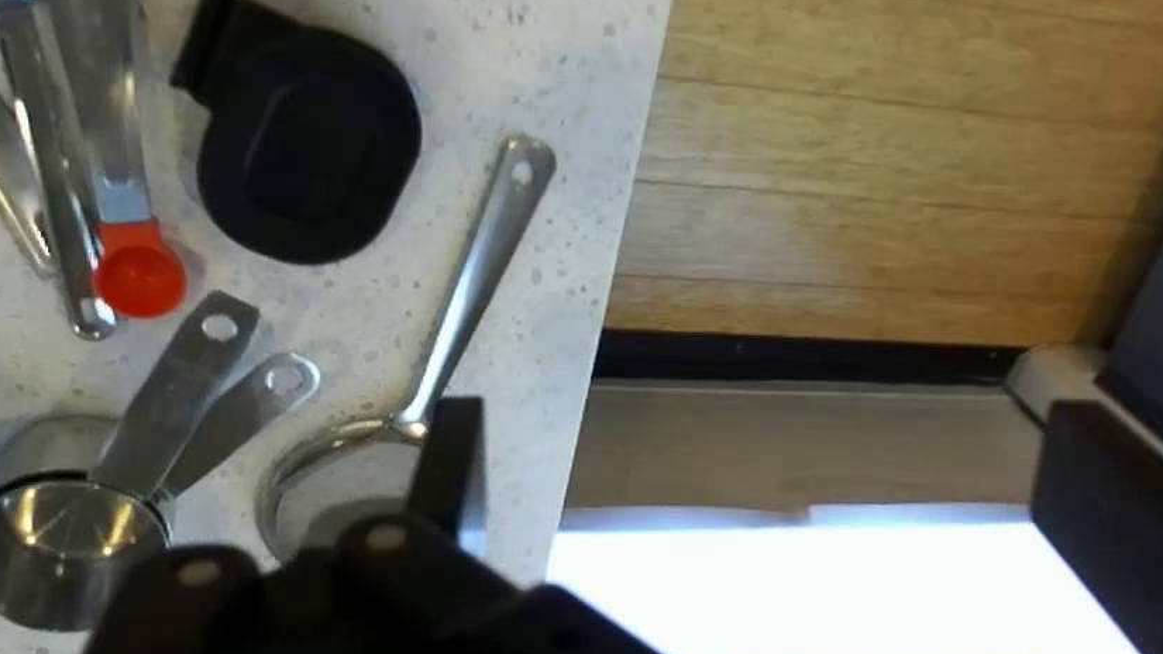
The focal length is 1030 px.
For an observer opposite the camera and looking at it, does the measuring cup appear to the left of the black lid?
no
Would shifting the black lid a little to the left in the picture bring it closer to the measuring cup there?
yes
